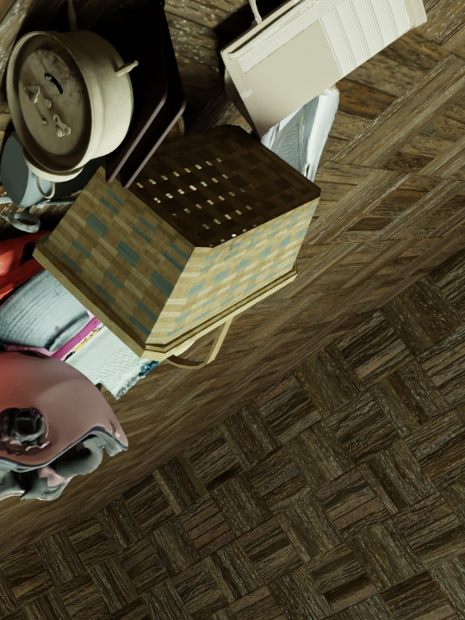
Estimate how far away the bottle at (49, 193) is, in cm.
66.4
